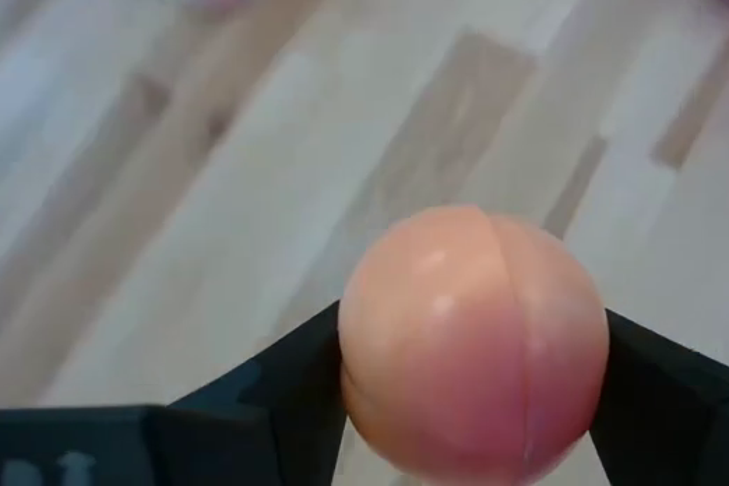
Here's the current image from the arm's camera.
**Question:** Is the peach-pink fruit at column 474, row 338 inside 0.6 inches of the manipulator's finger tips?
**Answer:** no

